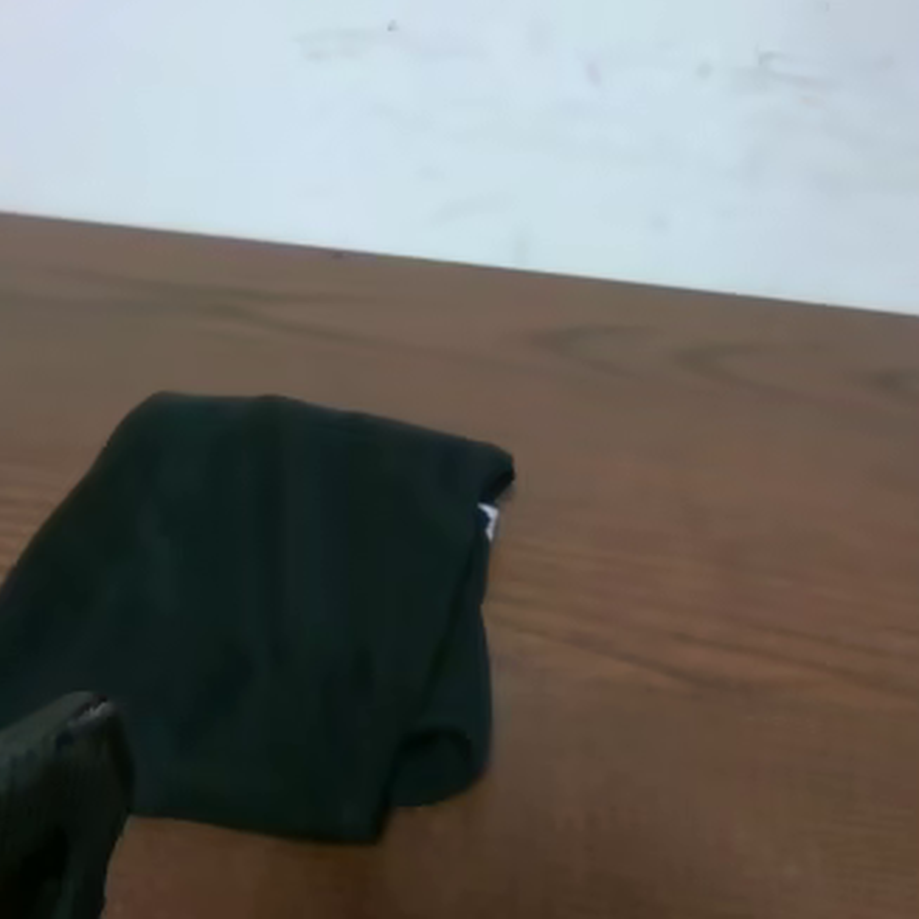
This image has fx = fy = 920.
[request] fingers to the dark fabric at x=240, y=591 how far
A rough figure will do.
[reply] 228 mm
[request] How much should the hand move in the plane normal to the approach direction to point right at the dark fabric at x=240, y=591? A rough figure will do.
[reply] 104 mm to the left, 110 mm down
